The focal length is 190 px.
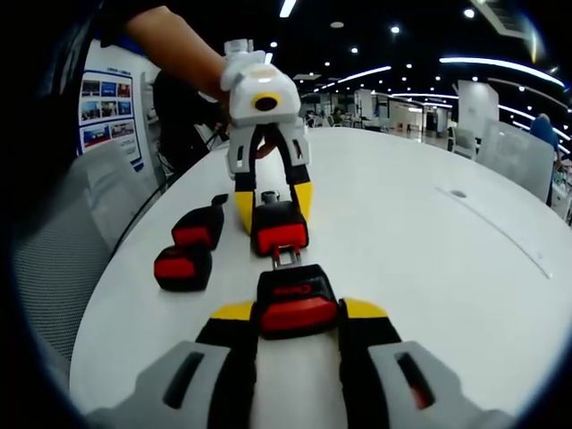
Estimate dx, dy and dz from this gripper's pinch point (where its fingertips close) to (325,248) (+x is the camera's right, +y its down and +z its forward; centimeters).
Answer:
(2.9, -3.3, 5.8)

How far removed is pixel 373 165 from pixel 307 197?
300 millimetres

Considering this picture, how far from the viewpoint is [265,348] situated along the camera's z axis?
0.329 ft

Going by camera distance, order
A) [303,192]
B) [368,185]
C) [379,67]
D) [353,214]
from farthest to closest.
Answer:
[379,67] > [368,185] > [353,214] > [303,192]

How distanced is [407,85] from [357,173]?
653.8cm

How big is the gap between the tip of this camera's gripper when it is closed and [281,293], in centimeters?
2.6

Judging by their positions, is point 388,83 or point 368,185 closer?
point 368,185

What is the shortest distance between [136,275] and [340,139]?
879 mm

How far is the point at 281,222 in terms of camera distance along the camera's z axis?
16.7 centimetres

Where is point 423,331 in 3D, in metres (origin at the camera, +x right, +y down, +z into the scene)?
(0.092, 0.079, 0.091)

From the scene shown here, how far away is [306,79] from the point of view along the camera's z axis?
16.001ft

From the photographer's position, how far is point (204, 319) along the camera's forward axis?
0.387ft

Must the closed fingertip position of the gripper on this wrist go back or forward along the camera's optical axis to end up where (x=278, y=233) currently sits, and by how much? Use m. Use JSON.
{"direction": "forward", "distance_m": 0.039}

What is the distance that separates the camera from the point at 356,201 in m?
0.263

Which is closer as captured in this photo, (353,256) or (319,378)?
(319,378)

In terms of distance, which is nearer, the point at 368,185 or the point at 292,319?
the point at 292,319

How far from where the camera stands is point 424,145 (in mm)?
762

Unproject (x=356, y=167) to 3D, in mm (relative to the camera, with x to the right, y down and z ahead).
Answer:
(148, -120, 412)

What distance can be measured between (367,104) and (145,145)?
5.808m

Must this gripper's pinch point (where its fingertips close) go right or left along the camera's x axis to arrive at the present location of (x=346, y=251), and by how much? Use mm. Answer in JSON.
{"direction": "right", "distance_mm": 48}

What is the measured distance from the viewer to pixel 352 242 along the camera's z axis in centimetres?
18.6

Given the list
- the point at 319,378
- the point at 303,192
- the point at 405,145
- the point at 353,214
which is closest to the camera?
the point at 319,378

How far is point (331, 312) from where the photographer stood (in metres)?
0.100

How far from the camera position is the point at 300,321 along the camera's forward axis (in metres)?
0.098

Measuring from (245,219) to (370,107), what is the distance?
6303mm

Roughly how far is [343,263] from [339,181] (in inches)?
8.17

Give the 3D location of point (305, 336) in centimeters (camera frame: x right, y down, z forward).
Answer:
(0.8, 7.7, 10.6)
